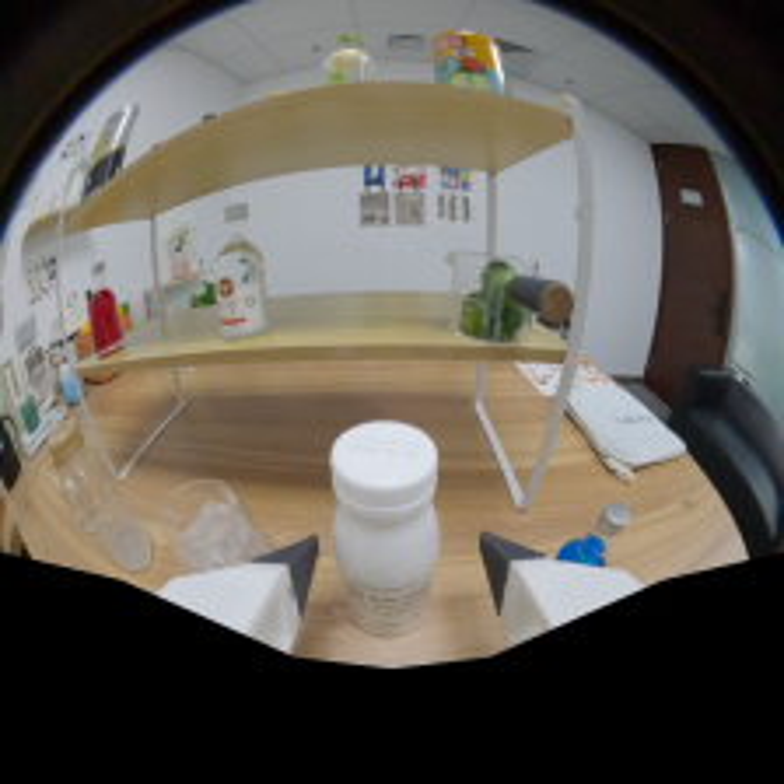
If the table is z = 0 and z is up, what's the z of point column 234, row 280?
About 20.4 centimetres
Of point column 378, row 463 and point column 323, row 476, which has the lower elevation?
Point column 323, row 476
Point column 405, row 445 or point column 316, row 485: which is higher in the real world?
Point column 405, row 445
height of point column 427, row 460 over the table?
About 15.0 centimetres
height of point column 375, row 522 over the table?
About 13.2 centimetres
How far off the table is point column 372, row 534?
About 12.4 centimetres
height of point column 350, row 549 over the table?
About 11.2 centimetres
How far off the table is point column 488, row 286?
About 19.6 centimetres
